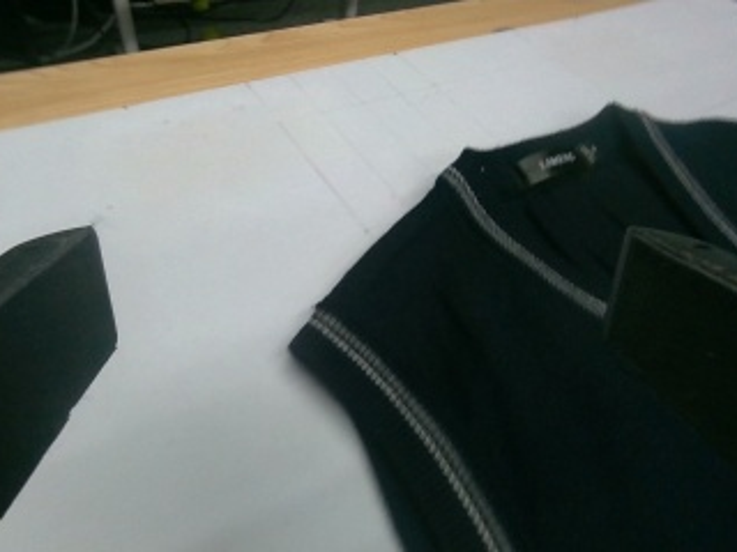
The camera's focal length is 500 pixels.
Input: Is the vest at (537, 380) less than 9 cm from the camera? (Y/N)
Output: N
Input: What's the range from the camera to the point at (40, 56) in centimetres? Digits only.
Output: 138.4
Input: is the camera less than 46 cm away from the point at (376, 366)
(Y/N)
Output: Y
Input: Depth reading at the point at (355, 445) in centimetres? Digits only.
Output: 18.4
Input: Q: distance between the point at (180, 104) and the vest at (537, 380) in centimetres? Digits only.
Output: 25.5
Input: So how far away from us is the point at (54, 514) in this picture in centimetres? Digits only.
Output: 15.3
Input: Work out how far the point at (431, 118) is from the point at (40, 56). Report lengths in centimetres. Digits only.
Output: 154.8
